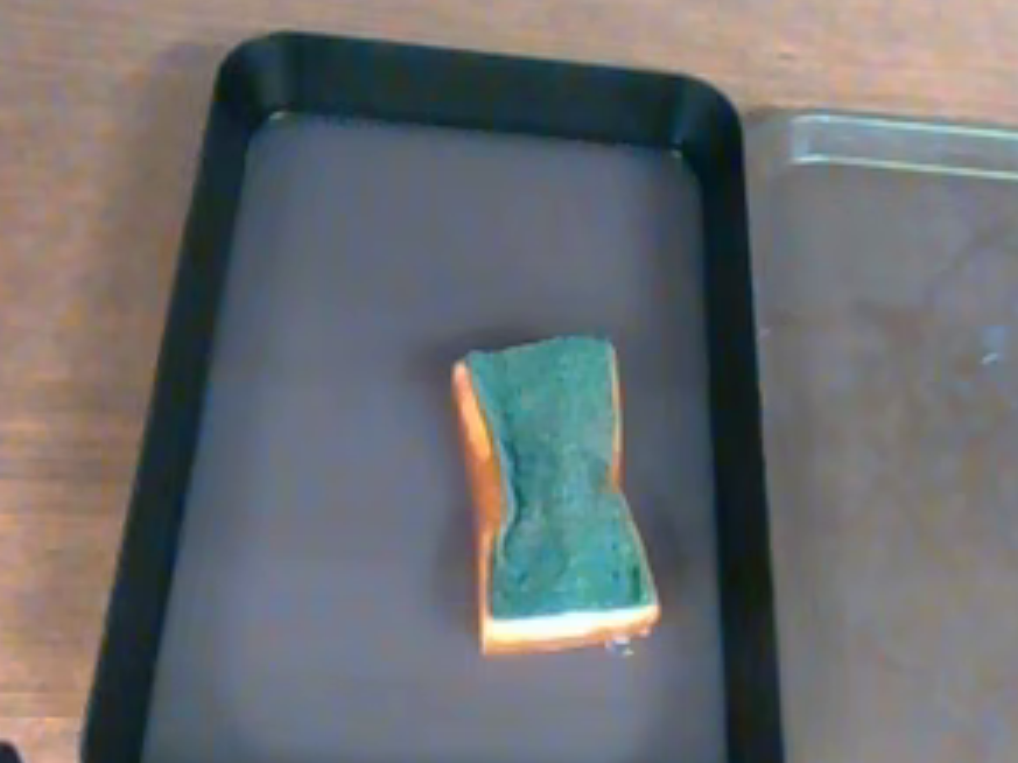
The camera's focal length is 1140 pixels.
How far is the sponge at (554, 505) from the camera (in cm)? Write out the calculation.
Actual size ≈ 9.8 cm
Edges: (531, 344), (574, 645)
Size in the image = √((574 - 531)² + (645 - 344)²) = 304 px
Distance = focal length · actual size / size in the image = 1140 · 9.8 / 304 = 36.8 cm
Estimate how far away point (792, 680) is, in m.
0.365
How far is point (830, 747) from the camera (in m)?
0.358
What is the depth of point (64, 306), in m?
0.384
